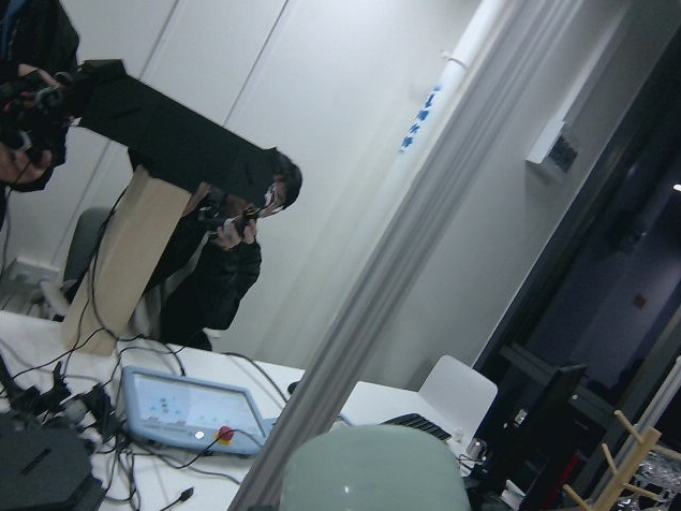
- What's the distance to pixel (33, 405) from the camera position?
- 782 millimeters
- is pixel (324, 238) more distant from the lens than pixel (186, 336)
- Yes
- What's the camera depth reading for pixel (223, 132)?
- 1035 millimeters
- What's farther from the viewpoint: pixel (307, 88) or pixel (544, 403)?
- Pixel (307, 88)
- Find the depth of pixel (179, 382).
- 1083 millimeters
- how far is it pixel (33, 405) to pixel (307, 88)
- 2169 millimeters
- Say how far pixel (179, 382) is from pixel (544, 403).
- 776 millimeters
